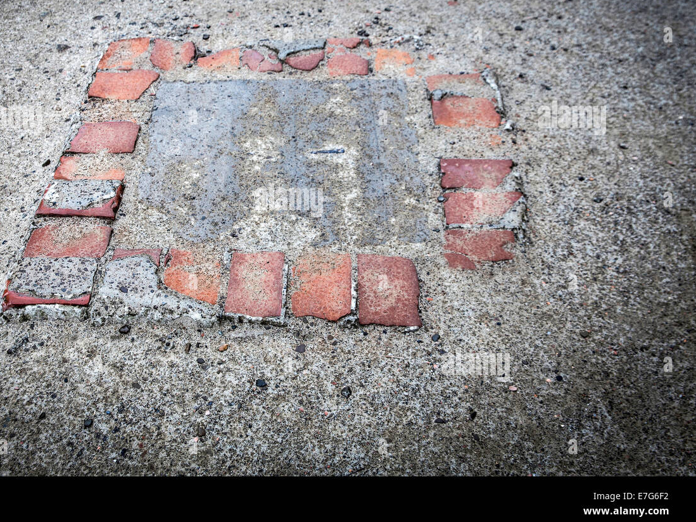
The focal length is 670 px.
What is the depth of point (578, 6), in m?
1.158
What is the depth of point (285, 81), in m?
1.007
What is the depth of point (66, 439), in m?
0.673
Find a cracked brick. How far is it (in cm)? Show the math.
Position in the image: (50, 281)
Edge pixels: (3, 291), (94, 275)
Size in the image = sqrt((94 - 3)**2 + (291 - 275)**2) = 92 px
True size ~ 10.5 cm
Depth = focal length * true size / size in the image = 670 * 10.5 / 92 = 76.5 cm
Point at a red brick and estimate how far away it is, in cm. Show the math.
Position in the image: (67, 244)
Edge pixels: (26, 244), (107, 241)
Size in the image = sqrt((107 - 26)**2 + (244 - 241)**2) = 81 px
True size ~ 9.8 cm
Depth = focal length * true size / size in the image = 670 * 9.8 / 81 = 81.1 cm
